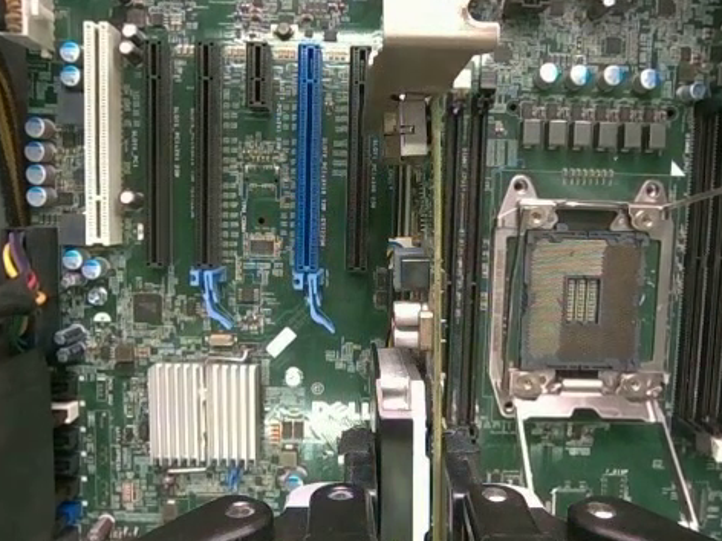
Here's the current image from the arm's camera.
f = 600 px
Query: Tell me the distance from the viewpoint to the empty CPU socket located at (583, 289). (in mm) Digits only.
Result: 254
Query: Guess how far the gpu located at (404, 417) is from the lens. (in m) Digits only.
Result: 0.134
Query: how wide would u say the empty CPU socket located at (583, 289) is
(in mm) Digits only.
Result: 78
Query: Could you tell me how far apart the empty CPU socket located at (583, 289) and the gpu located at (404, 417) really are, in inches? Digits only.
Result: 5.8
